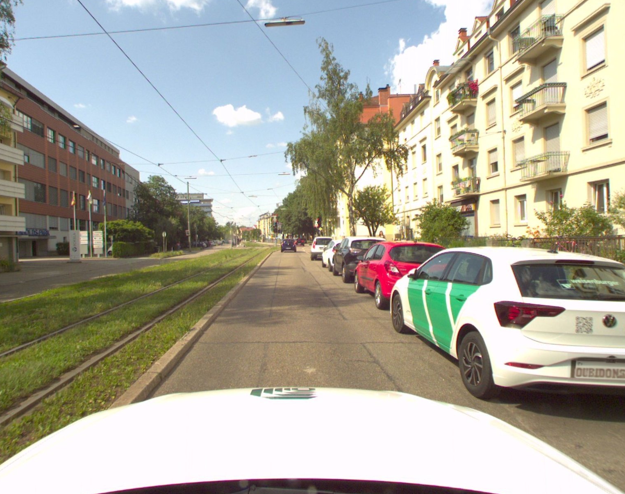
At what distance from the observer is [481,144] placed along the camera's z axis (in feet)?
92.6

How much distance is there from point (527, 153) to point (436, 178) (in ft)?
44.5

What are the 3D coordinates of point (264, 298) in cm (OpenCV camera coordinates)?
(-125, 128, 1003)

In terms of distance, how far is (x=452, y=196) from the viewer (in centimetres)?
3331

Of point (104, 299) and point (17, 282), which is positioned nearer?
point (104, 299)

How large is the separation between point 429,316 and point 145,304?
666 cm

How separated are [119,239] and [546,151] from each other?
129 feet

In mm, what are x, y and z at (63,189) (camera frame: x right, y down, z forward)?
(-38509, -8725, 57837)

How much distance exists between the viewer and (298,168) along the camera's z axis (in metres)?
24.4

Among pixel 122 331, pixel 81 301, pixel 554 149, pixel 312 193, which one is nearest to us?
pixel 122 331

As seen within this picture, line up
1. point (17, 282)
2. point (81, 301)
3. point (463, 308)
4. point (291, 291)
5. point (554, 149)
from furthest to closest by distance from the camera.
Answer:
point (554, 149) → point (17, 282) → point (291, 291) → point (81, 301) → point (463, 308)

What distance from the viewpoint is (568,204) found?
20.2m

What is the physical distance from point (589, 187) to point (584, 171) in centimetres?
78

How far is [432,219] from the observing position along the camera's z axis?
2336 cm

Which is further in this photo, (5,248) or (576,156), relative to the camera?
(5,248)

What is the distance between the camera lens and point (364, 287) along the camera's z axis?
11179 millimetres

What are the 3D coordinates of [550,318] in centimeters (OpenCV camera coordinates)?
(202, 60, 364)

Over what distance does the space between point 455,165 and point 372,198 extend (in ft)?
36.4

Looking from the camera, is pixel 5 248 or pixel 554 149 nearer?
pixel 554 149

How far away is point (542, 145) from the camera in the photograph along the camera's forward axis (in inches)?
859

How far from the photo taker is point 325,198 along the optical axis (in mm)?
38930

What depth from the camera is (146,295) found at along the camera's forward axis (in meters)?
10.3

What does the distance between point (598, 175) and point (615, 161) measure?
111cm
